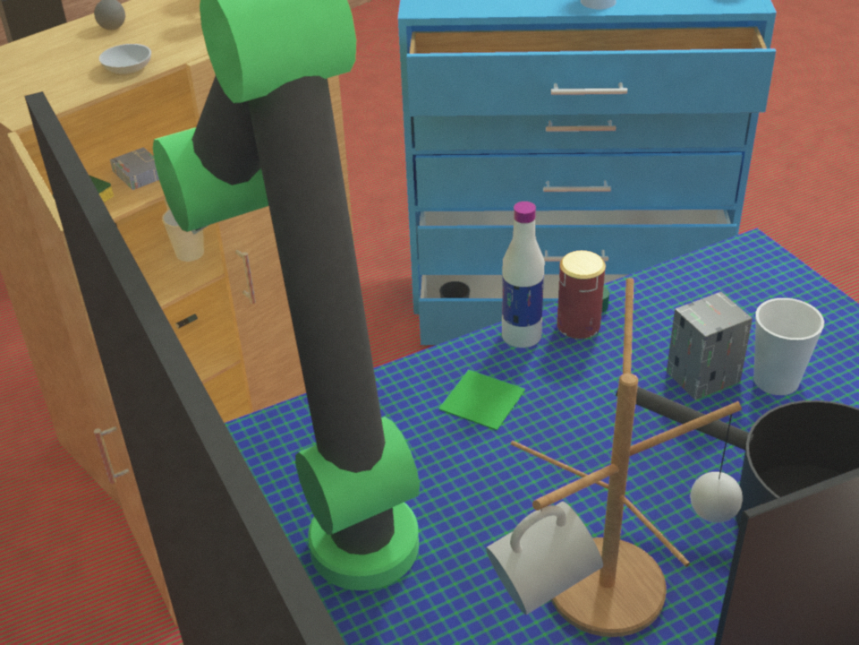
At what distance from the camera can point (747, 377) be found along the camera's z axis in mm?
1623

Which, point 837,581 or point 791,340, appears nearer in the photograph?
point 837,581

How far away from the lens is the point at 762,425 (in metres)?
1.41

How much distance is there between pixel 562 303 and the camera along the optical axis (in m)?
1.67

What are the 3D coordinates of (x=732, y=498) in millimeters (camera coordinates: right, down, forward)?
(335, 194, 1245)

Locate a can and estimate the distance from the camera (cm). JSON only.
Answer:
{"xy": [580, 295], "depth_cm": 164.2}

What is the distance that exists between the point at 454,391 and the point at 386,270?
148.7cm

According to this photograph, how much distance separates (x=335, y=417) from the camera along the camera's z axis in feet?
4.04

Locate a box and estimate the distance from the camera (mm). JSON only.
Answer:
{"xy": [708, 345], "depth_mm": 1529}

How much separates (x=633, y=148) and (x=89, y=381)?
51.85 inches

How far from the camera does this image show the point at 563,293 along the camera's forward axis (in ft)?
5.45

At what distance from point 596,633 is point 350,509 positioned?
31.7cm

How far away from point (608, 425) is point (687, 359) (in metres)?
0.15

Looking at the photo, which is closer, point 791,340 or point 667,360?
point 791,340

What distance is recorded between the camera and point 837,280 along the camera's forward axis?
9.755 feet

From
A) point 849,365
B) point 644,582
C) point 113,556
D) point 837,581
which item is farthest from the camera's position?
point 113,556

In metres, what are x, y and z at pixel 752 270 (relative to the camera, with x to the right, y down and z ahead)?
(0.522, -0.085, 1.819)

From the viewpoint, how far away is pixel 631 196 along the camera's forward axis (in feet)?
8.72

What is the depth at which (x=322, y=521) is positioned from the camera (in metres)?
1.31
